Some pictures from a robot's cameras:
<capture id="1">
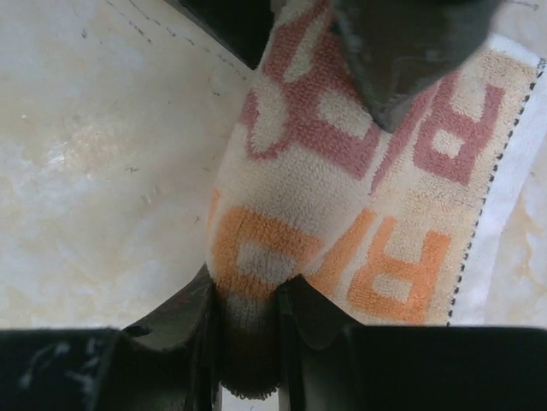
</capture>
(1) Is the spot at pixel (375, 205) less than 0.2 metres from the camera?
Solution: Yes
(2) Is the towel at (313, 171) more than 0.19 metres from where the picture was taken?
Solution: No
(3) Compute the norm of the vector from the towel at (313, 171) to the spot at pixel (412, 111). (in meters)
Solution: Around 0.057 metres
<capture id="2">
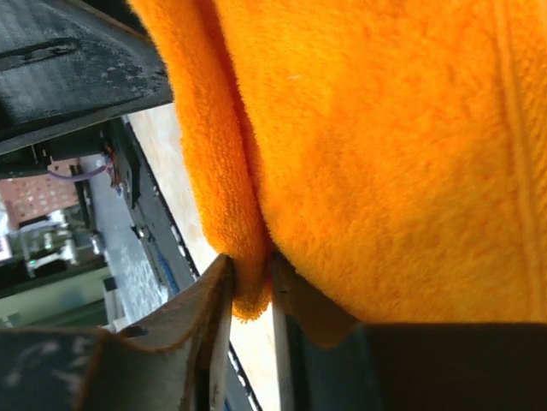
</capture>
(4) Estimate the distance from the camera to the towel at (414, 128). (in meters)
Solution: Around 0.077 metres
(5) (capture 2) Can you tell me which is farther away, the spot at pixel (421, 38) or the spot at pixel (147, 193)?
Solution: The spot at pixel (147, 193)
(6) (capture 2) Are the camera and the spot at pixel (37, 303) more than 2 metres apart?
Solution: Yes
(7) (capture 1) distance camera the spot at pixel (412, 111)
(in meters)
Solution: Around 0.137 metres
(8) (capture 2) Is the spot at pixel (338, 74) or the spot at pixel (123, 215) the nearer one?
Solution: The spot at pixel (338, 74)
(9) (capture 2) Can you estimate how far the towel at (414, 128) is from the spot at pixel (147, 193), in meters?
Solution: Around 0.306 metres
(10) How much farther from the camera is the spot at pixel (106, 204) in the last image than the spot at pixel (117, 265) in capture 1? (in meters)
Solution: 0.455 metres
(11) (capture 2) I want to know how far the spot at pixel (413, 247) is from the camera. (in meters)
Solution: Around 0.083 metres
